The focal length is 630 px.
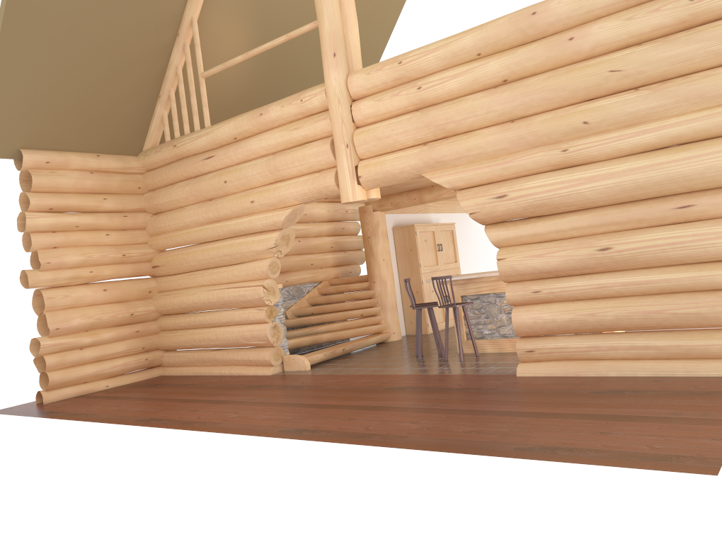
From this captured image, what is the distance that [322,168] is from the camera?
9.79 meters

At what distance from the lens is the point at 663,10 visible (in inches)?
264

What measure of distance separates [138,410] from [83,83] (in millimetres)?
5833

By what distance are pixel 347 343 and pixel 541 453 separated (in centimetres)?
752

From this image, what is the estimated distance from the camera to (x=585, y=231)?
7437 mm

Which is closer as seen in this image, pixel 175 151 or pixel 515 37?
pixel 515 37

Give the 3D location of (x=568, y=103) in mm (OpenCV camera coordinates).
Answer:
(2458, -1983, 7452)

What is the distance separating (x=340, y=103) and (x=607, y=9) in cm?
381

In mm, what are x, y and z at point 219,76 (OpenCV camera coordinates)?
(-2905, -3984, 12844)

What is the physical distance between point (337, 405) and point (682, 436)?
12.7 ft

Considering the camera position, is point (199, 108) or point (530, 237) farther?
point (199, 108)

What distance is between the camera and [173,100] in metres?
12.0

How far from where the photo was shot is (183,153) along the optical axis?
11.7 m

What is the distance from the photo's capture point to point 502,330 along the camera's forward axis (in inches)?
390

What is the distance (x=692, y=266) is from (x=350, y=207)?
891cm

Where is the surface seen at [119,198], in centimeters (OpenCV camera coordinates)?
(-464, -140, 1206)

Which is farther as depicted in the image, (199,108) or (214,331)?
(199,108)

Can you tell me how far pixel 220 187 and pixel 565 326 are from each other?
6473 mm

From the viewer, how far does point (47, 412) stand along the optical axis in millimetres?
9765

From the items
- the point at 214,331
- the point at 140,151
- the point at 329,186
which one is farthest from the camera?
the point at 140,151

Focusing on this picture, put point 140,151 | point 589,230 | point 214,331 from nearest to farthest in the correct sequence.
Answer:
point 589,230
point 214,331
point 140,151

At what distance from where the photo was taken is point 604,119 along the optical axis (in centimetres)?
709

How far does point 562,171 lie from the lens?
7.47 m
